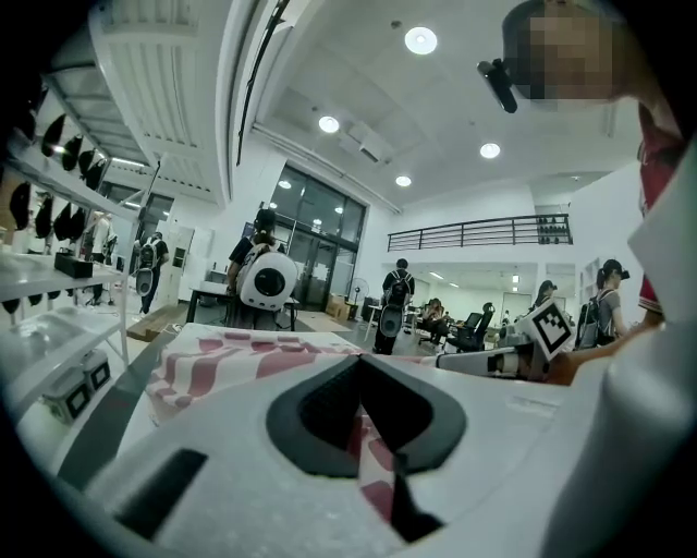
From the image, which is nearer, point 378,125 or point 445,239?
point 378,125

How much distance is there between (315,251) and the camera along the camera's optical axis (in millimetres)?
5437

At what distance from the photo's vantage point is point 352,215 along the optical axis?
634.8 centimetres

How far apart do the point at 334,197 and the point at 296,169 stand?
67.21 inches

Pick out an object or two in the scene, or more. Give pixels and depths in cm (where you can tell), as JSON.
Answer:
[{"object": "table", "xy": [305, 342], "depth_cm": 62.0}, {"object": "cloth", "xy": [234, 352]}]

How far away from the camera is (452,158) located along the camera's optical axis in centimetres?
411.3

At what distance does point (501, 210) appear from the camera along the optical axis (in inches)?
146.32

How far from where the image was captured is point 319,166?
192.30 inches

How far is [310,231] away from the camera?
526.4 centimetres

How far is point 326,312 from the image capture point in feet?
17.879

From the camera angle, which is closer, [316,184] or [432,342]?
[432,342]

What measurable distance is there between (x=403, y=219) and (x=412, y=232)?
0.904 metres

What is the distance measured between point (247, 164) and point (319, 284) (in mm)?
4386

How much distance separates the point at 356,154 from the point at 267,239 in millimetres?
4985

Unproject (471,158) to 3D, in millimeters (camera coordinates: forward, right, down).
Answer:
(3808, 3677, -3687)

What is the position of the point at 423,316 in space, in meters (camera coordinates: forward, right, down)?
(3.958, 1.792, 1.026)

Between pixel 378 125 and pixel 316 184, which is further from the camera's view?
pixel 316 184

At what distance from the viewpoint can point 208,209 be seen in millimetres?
3208
